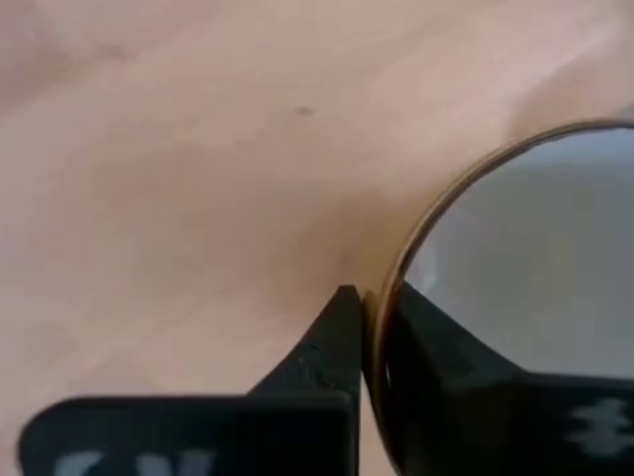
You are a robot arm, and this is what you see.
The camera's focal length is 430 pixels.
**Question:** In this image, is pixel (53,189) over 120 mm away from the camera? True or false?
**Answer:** True.

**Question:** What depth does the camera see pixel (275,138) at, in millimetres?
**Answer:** 189 mm.

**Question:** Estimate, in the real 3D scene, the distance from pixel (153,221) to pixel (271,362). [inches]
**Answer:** 3.2 in.

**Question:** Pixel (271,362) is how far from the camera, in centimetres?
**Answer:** 19.4 cm.

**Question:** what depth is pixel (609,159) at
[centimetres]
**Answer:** 10.7 cm.

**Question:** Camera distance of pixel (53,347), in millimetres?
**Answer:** 163 mm.

